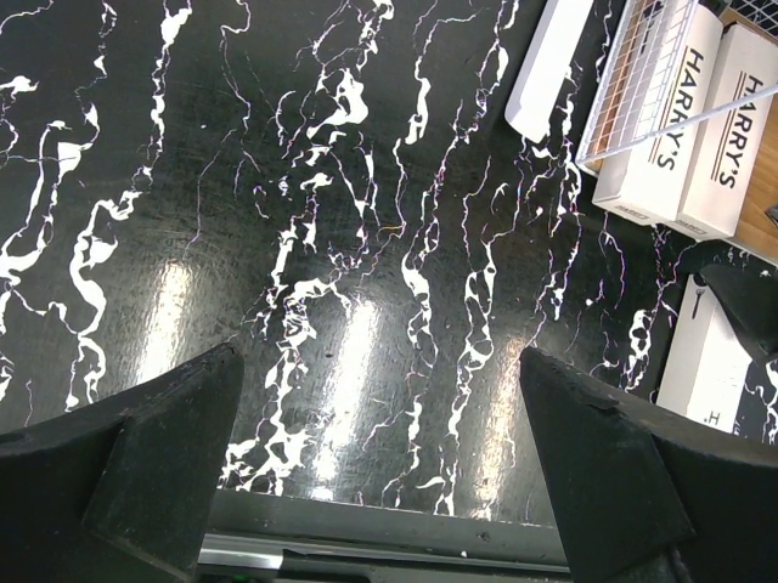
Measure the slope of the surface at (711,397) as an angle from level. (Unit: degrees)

0°

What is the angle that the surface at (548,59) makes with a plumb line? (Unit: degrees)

89°

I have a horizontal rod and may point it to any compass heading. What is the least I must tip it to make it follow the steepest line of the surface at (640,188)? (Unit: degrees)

3°

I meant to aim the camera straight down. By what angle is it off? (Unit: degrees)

16°

